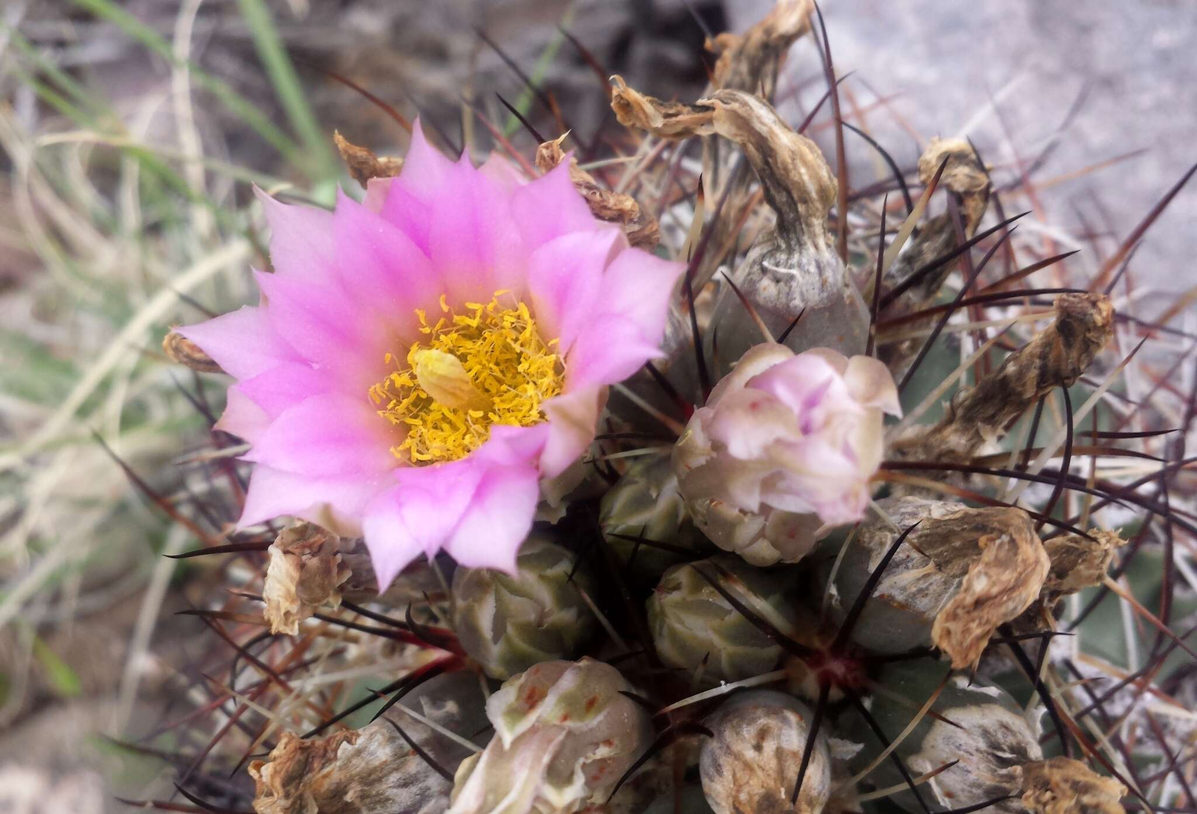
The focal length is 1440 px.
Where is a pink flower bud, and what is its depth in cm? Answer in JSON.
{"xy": [785, 449], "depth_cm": 11.2}
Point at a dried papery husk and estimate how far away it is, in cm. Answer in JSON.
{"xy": [794, 235], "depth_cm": 13.3}
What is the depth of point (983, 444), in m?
0.140
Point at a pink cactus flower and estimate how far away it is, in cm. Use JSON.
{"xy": [432, 357], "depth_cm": 13.2}
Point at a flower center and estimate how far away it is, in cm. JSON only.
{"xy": [468, 380], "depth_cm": 13.6}
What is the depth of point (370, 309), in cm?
13.5
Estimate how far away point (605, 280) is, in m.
0.119
